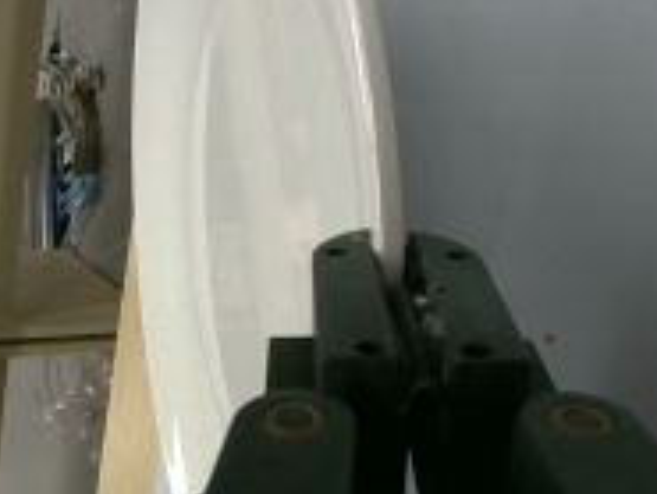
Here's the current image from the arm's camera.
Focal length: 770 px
<question>Does the plate located at (261, 154) appear closer to the camera than pixel (79, 133) in this picture? Reply YES or NO.</question>
<answer>YES</answer>
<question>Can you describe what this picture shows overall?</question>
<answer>A dark two-jawed gripper reaches in from the bottom and is closed around the rim of a glossy white plate. A plain grey surface fills the right side. On the left are a light wooden edge and some cluttered items in the background.</answer>
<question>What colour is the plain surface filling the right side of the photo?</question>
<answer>The surface on the right is grey.</answer>
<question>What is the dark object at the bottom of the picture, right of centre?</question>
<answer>a robot gripper</answer>
<question>distance from camera to pixel (94, 236)? (Unit: mm) Just the number.</question>
<answer>1891</answer>
<question>From where this photo was taken, how far away is pixel (51, 87)? (Unit: mm) Just the number.</question>
<answer>2149</answer>
